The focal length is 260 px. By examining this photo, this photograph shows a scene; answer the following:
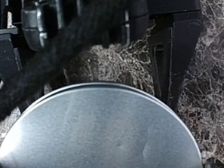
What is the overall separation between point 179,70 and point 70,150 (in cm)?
8.5

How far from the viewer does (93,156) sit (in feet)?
0.31

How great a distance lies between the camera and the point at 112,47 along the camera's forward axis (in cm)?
20.5

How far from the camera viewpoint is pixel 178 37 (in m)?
0.14

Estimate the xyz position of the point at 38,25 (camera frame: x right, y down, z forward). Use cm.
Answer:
(-2.0, -1.5, 6.6)

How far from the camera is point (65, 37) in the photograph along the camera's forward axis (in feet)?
0.20

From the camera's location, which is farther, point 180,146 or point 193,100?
point 193,100

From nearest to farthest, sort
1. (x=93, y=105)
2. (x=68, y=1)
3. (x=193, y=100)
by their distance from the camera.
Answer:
(x=68, y=1)
(x=93, y=105)
(x=193, y=100)

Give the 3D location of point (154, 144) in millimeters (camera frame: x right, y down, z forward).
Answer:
(16, 23, 97)

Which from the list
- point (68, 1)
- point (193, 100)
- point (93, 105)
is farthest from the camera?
point (193, 100)

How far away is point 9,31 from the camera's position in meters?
0.14

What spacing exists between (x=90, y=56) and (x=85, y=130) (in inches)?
4.65

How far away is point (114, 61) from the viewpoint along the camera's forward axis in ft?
0.67

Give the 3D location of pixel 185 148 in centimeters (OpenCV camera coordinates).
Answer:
(2.9, 2.6, 9.8)

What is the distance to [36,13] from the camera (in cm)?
6.5

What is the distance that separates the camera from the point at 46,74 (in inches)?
2.46

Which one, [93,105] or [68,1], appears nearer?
[68,1]

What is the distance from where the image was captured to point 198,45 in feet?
0.67

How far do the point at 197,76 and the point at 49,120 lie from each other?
0.15 metres

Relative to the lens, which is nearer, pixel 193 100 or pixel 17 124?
pixel 17 124

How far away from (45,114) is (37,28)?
3.8 cm

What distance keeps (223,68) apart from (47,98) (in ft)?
0.53

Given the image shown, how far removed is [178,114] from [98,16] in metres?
0.16
